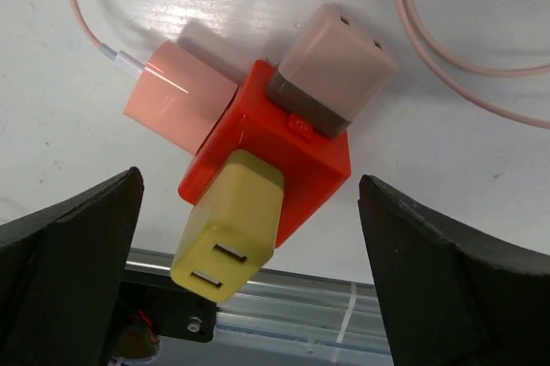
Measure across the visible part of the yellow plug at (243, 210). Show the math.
Real span ≈ 5.7 cm
Edges: (200, 296), (267, 163)
Apparent span = √((267 − 200)² + (296 − 163)²) = 149 px
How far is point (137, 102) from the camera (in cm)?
18.4
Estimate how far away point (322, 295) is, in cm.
29.2
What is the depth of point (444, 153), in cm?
21.6
